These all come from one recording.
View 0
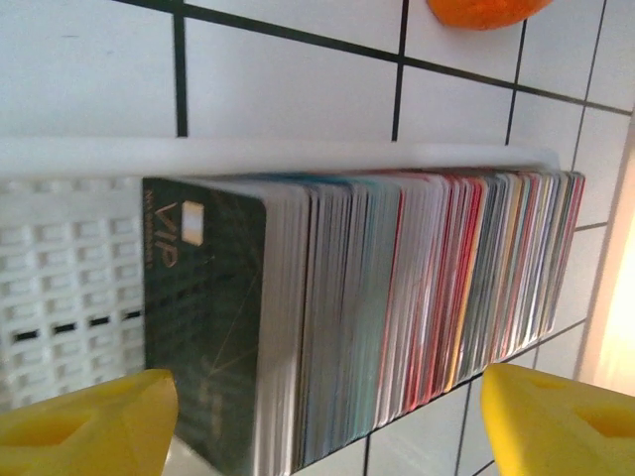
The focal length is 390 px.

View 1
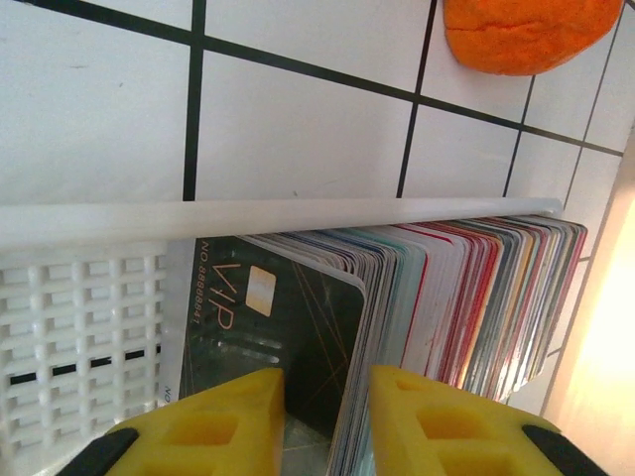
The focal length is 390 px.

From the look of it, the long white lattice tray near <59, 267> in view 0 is 4.5 inches from the camera.
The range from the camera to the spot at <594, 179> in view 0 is 13.0 inches.
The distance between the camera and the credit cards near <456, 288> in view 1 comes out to 5.0 inches.
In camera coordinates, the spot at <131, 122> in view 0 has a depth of 4.7 inches.
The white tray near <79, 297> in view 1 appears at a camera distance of 4.3 inches.
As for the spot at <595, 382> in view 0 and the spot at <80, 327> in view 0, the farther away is the spot at <595, 382> in view 0.
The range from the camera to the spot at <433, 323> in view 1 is 4.8 inches.
